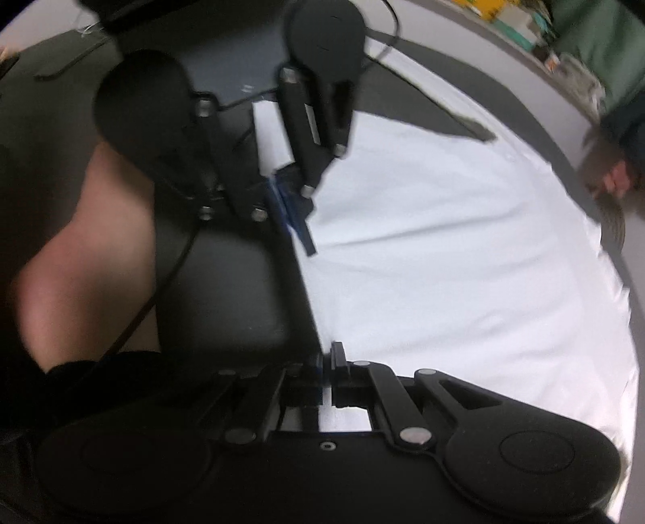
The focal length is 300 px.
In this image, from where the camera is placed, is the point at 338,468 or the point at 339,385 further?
the point at 339,385

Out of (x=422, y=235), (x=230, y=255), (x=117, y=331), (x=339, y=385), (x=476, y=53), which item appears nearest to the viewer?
(x=339, y=385)

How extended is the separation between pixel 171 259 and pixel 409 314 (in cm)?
15.6

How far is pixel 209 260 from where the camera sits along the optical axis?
0.168 meters

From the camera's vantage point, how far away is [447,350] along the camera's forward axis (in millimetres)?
196

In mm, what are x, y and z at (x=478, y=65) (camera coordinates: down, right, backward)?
(-653, 459, -650)

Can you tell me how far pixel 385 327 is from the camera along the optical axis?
18.8cm

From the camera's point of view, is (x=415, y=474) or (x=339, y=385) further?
(x=339, y=385)

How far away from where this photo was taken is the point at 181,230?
169 millimetres

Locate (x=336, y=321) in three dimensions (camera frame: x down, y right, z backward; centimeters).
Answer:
(2.5, 0.5, -18.0)

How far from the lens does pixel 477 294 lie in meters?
0.228

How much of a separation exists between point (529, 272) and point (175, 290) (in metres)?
0.324

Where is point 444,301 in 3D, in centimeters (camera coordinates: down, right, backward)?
(1.6, 8.8, -21.3)

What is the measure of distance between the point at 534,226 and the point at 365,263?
270 millimetres

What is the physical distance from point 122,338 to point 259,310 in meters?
0.081

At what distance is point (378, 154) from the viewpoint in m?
0.258

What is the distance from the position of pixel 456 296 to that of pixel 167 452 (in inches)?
8.62

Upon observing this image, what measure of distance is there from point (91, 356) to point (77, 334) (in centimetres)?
1.5

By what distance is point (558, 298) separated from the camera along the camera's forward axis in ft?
0.900

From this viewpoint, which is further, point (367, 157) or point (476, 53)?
point (476, 53)

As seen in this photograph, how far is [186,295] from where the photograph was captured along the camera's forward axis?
0.155 meters

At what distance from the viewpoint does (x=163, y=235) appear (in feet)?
0.538

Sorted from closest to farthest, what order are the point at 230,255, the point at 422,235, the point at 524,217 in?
the point at 230,255, the point at 422,235, the point at 524,217
